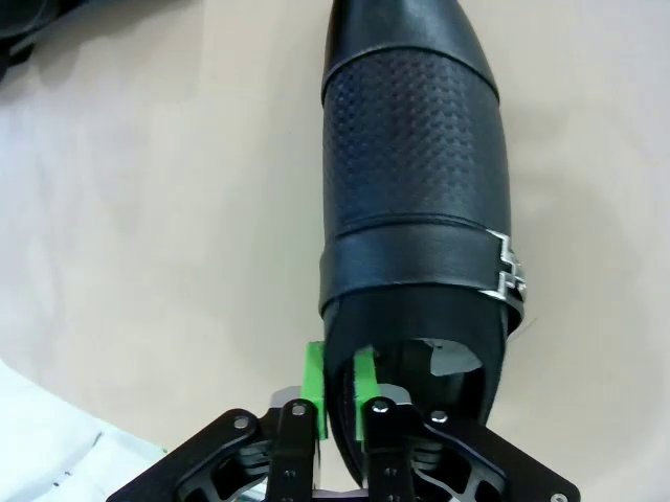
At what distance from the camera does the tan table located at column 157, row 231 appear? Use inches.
About 9.9 in.
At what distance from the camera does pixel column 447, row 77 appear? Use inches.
About 4.7 in.
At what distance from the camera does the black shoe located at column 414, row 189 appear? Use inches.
About 4.5 in.
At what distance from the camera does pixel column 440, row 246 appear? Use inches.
About 4.3 in.
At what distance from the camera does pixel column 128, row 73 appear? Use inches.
About 8.8 in.
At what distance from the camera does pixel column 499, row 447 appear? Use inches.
About 3.2 in.
